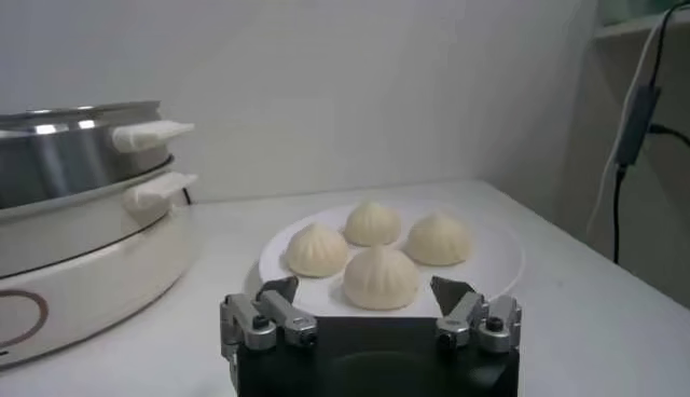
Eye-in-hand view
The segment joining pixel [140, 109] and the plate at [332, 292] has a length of 28.3 cm.
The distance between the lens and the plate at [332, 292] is 38.6 cm.
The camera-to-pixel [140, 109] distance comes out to 37.1 cm.
